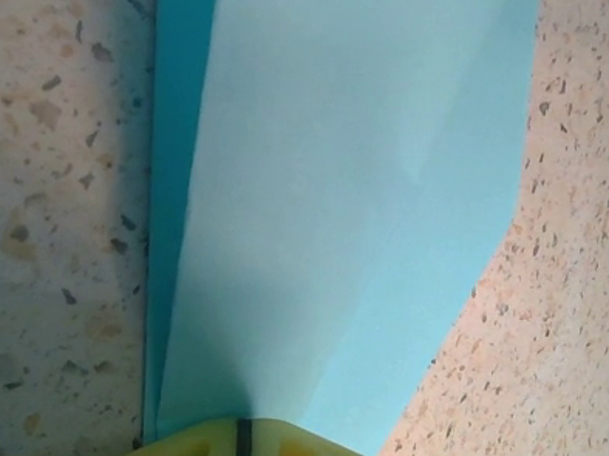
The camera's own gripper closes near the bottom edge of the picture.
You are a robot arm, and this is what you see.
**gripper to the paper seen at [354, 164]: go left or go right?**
right

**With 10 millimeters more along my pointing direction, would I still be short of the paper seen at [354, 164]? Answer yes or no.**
Yes

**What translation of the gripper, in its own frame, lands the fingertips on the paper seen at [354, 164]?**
Right: 18 millimeters; up: 37 millimeters; forward: 28 millimeters

